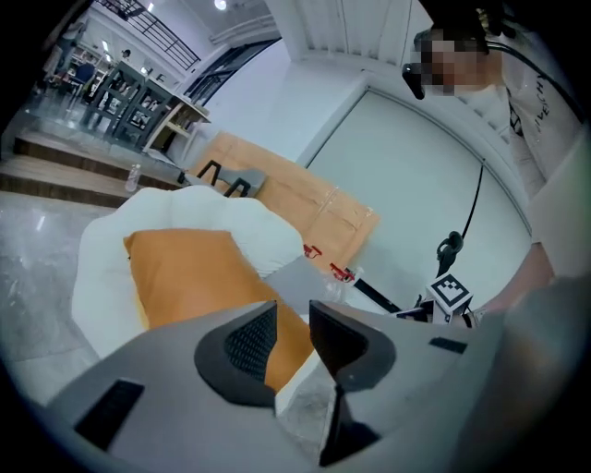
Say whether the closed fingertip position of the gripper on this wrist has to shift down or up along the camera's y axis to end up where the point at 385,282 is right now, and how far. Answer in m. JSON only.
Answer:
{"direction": "down", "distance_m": 0.369}

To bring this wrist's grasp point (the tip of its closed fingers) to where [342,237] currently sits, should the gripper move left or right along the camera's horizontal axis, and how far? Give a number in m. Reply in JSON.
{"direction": "right", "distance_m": 0.346}

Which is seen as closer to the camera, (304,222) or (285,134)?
(304,222)

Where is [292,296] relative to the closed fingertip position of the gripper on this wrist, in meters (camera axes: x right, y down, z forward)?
(-0.013, 0.165, 0.359)

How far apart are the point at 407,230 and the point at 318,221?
82.6cm

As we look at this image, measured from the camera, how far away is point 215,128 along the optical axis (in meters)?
1.501

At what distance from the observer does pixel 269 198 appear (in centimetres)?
115.3

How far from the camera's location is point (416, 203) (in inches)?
39.83

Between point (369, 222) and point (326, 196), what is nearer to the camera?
point (369, 222)

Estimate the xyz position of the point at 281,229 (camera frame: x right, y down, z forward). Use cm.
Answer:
(-5.8, -2.3, 63.4)

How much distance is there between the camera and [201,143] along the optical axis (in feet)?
4.477

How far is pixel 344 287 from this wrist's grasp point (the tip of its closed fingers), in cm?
78.9

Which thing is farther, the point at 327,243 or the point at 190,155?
the point at 190,155

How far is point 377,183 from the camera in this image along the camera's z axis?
1125mm

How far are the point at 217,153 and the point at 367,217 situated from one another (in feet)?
5.465

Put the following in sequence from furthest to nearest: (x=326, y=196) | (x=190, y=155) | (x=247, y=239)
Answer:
(x=190, y=155) → (x=326, y=196) → (x=247, y=239)

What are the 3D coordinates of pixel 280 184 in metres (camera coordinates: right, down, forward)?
(-0.114, -0.425, 1.133)

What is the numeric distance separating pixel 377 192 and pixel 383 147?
0.509 metres

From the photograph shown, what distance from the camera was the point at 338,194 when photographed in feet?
3.313

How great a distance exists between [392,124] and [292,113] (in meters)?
1.102

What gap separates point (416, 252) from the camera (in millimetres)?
995

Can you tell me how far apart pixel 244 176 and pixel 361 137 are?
1.236 meters

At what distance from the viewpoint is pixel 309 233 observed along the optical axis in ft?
3.451

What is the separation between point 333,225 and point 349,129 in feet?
3.663

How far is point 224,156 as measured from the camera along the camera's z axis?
1.305 metres

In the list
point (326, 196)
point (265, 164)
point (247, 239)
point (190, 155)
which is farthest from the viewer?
point (190, 155)

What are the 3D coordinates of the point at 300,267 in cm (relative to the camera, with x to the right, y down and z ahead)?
(2.8, 13.4, 55.6)
